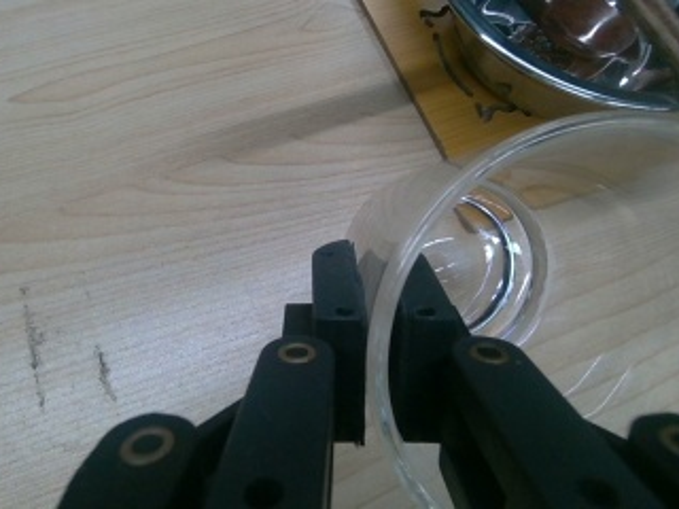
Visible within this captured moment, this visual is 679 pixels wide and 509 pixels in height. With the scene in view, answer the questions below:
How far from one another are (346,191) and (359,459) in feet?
0.318

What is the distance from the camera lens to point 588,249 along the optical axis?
0.609ft

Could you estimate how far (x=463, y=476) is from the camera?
71 mm

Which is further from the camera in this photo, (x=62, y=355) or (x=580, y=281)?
(x=580, y=281)

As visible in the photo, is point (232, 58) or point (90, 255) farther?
point (232, 58)

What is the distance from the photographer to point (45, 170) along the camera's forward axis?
17.1 cm

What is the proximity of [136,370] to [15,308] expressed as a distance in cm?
4.8

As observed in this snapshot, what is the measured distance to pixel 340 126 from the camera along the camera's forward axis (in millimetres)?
191

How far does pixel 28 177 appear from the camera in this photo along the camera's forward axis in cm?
16.9

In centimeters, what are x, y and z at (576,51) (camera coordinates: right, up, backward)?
(9.8, 8.4, -19.4)

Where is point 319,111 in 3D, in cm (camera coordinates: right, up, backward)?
(-0.9, 6.0, -19.2)

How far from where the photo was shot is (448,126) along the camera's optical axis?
0.193 meters

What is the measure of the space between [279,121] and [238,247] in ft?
0.186

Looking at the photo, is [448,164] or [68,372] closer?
[68,372]

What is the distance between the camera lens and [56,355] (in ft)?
0.494

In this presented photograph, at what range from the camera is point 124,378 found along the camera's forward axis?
0.151 m

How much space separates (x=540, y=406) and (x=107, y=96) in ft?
0.630

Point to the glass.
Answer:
(461, 238)
